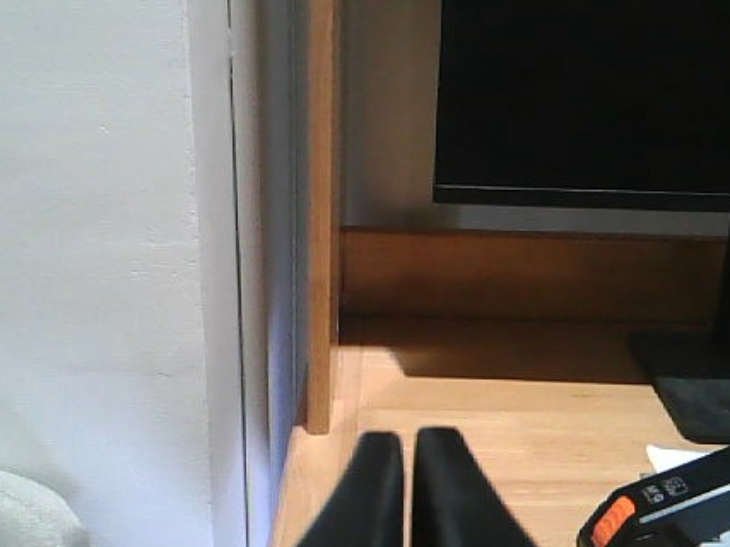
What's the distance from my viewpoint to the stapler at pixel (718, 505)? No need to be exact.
~17 inches

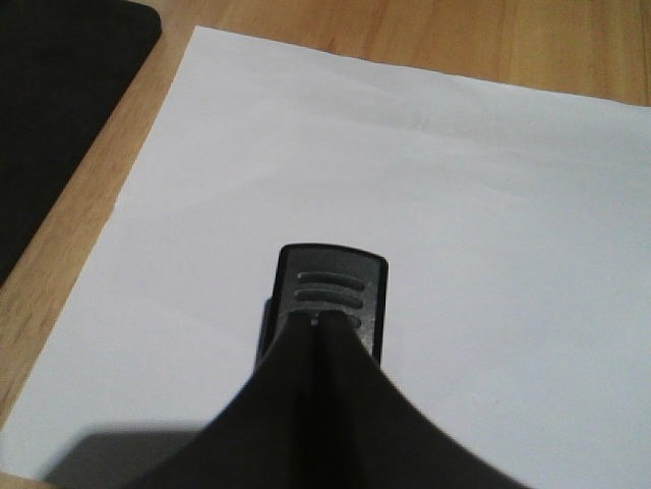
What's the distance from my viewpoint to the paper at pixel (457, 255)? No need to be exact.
~9 inches

